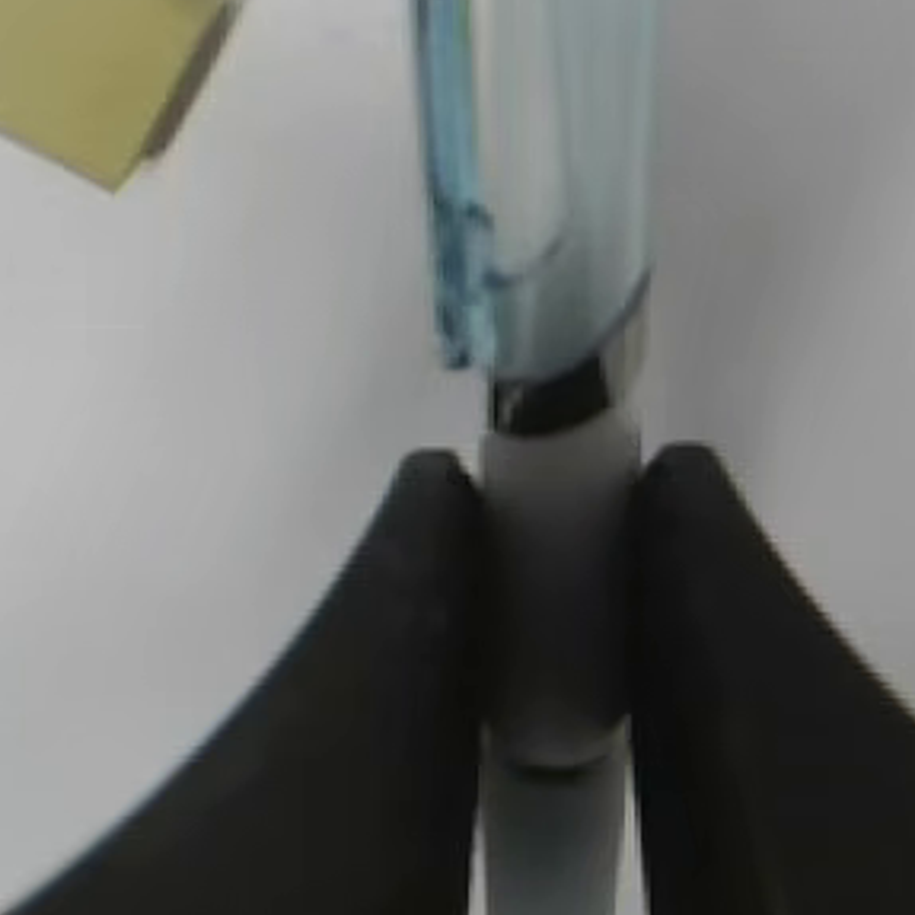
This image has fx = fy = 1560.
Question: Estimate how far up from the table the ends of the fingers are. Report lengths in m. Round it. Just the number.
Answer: 0.05

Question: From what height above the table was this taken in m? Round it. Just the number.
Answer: 0.15

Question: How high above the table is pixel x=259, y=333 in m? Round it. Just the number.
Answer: 0.00

